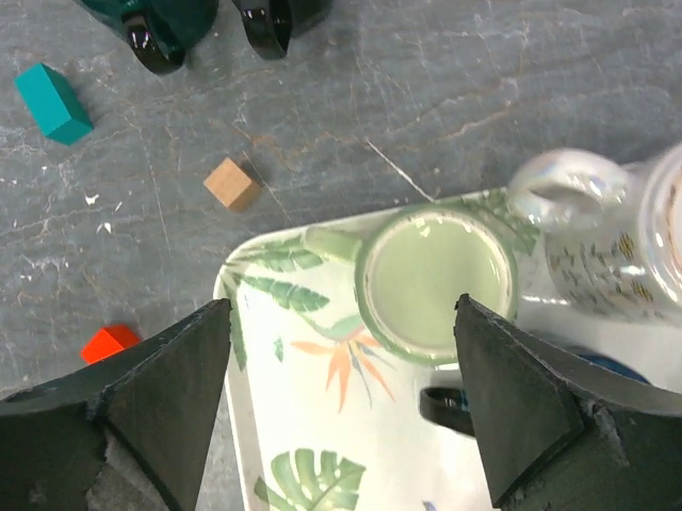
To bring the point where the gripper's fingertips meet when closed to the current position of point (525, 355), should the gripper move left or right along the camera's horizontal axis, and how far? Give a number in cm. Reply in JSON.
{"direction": "right", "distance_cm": 3.8}

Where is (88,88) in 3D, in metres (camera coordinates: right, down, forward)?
(-0.192, -0.127, 0.352)

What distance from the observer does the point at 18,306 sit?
347 millimetres

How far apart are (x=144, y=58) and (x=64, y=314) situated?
196 millimetres

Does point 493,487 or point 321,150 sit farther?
point 321,150

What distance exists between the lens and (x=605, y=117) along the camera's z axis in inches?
12.22

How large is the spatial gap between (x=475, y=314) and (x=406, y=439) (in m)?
0.208

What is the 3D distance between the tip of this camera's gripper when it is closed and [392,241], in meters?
0.085

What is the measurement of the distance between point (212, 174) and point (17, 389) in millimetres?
221

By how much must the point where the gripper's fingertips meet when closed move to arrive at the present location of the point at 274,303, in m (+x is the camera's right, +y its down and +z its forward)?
(-0.047, 0.017, 0.173)

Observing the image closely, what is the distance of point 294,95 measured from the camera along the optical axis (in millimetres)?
334

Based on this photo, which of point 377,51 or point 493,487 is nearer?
point 493,487

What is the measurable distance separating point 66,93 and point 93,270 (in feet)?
0.435

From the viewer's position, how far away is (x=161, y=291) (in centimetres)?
33.6

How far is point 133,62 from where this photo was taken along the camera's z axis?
0.349m

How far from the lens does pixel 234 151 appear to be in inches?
13.25

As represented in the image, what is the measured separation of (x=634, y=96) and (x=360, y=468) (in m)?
0.314

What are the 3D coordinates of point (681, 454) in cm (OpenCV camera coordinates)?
(3.8, 2.2, 5.0)

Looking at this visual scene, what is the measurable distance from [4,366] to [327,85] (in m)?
0.319

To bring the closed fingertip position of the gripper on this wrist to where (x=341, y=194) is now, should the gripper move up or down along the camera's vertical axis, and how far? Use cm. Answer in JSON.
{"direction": "up", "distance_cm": 6.0}

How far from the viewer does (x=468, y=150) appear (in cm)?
31.9

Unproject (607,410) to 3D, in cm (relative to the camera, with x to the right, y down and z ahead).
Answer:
(3.7, 2.1, 6.2)

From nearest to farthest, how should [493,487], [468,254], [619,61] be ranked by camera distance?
[493,487], [468,254], [619,61]

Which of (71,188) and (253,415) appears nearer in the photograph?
(253,415)

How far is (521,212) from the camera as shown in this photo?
0.894 ft

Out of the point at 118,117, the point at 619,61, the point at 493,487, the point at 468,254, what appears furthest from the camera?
the point at 118,117

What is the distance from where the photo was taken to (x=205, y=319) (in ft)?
0.400
